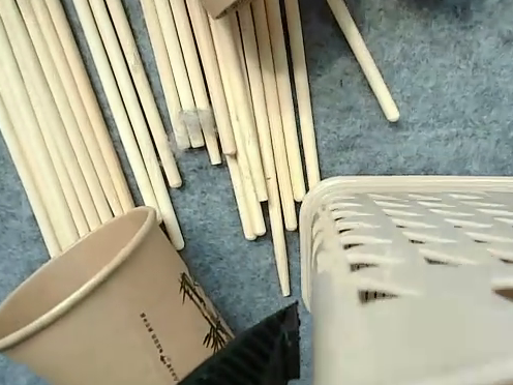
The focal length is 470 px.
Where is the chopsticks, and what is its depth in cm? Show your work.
Position in the image: (89, 115)
Endpoints: (3, 136), (96, 102)
Span in the image = sqrt((96 - 3)**2 + (136 - 102)**2) = 99 px
True span ~ 4.4 cm
Depth = focal length * true span / span in the image = 470 * 4.4 / 99 = 20.9 cm
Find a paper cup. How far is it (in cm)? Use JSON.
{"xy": [110, 312], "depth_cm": 16.5}
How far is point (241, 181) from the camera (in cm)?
21.0
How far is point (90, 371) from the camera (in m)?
0.169
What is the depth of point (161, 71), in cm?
19.7
